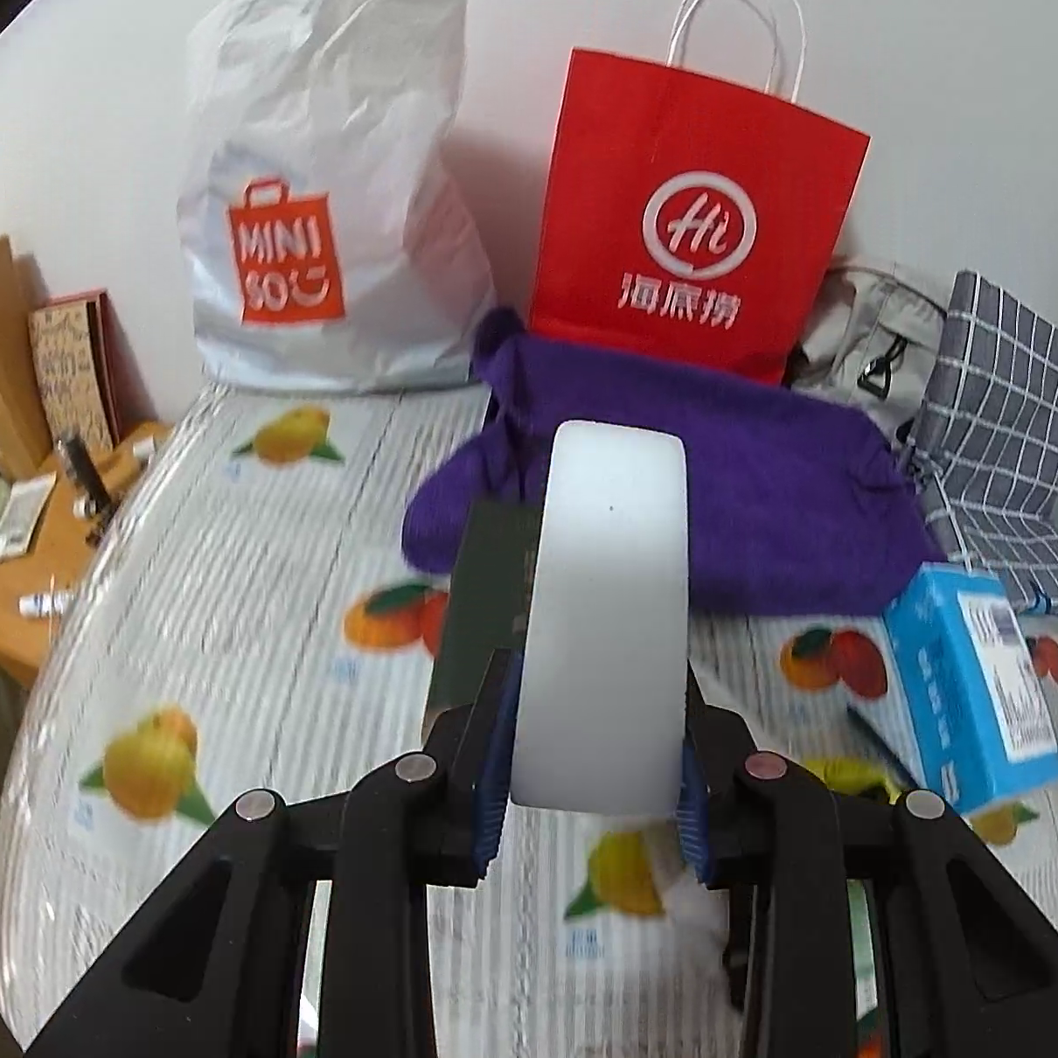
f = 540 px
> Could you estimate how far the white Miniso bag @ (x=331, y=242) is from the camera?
approximately 10 in
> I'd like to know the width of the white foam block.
approximately 1 in
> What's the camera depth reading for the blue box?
approximately 9 in
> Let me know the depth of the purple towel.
approximately 15 in
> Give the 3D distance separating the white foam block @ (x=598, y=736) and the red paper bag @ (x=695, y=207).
approximately 15 in
